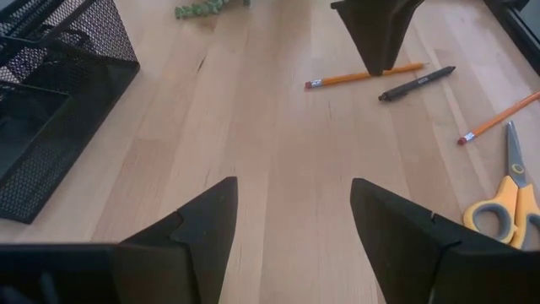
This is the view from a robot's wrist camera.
Quick one: in the image, is the black pen @ <396, 93> right of the scissors @ <512, 205> or left of it?

left

right or left: gripper position relative to the pencil @ <471, 135> in the photo?

left

Relative to where the scissors @ <512, 205> is in the frame, is the black pen @ <396, 93> up or down?

up

In screen terms, is the scissors @ <512, 205> up or down from the pencil @ <471, 135>?

down

